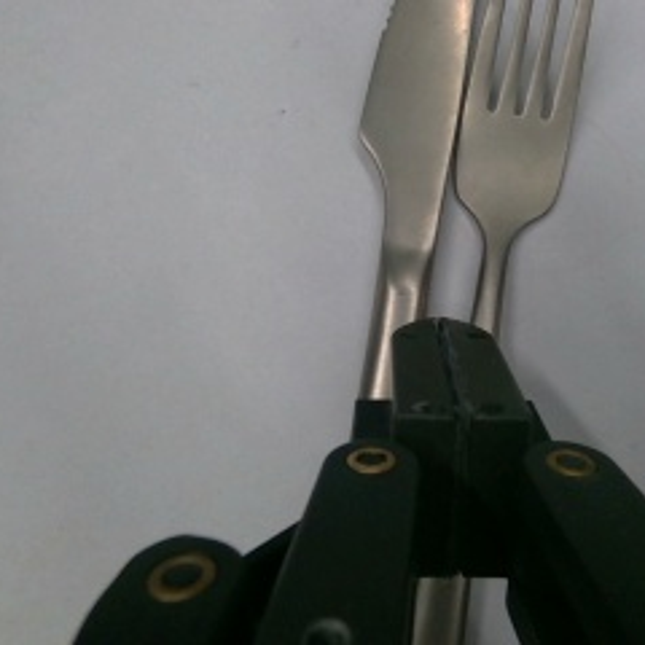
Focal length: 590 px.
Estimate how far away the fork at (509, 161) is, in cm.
12.6
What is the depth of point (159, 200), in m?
0.13
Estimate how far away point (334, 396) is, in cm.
11.7
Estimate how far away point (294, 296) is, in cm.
12.2
